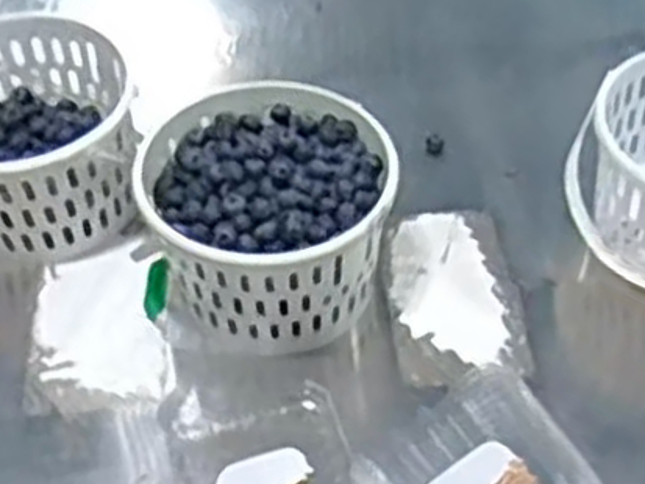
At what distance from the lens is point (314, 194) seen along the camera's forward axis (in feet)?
2.540

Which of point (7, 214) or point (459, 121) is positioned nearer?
point (7, 214)

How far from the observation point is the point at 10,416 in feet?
2.556

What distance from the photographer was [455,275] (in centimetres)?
86.1

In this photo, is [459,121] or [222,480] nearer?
[222,480]

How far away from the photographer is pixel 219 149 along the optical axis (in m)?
0.804

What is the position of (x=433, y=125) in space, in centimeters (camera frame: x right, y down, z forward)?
(9.8, -10.1, 95.5)

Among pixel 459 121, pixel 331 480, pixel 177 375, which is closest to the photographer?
pixel 331 480

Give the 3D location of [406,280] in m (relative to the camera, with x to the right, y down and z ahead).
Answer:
(0.067, 0.030, 0.855)

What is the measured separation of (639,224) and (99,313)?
415mm

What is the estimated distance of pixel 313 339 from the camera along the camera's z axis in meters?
0.803

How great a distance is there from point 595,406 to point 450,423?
0.517ft

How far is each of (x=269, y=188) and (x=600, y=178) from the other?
10.22 inches

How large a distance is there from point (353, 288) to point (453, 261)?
0.417ft

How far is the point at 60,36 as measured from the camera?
923 millimetres

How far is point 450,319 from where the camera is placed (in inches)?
32.53

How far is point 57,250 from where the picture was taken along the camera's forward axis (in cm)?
87.1

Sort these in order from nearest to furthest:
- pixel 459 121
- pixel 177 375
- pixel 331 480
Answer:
pixel 331 480, pixel 177 375, pixel 459 121

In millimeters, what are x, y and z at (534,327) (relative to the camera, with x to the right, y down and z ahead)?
(159, 64, 803)

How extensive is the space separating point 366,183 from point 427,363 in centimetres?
13.9

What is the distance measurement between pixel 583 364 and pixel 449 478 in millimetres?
209

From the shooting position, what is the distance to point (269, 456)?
733mm

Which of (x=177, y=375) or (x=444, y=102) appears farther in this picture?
(x=444, y=102)
